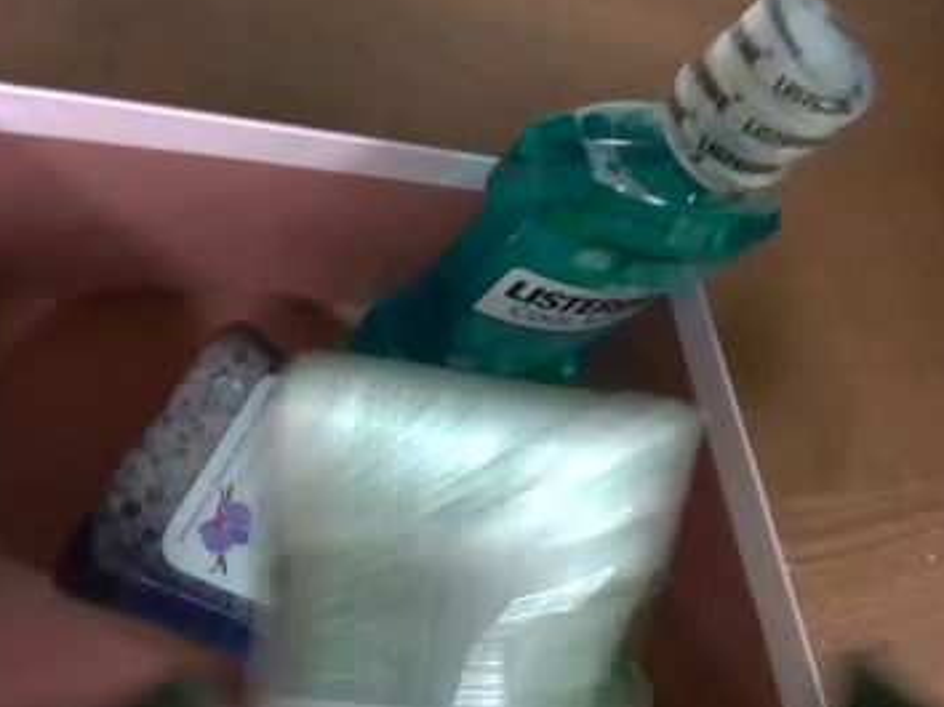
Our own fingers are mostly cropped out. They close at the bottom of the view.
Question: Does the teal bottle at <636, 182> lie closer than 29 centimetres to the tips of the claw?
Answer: Yes.

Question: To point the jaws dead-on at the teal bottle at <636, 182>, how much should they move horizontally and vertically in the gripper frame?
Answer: 2.4 centimetres to the right, then 3.1 centimetres up.

